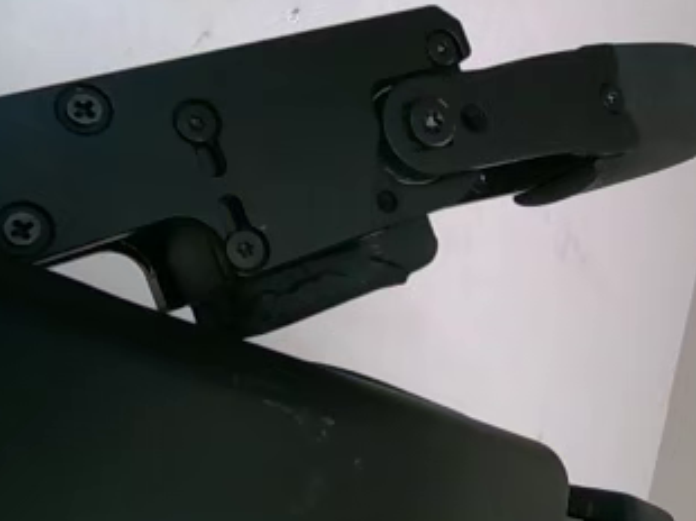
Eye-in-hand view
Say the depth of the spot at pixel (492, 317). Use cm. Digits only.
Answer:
47.9
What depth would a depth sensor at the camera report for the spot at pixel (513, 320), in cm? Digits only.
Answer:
49.7
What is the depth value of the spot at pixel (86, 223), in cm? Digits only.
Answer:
7.5
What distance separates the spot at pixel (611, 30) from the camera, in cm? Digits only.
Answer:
57.7
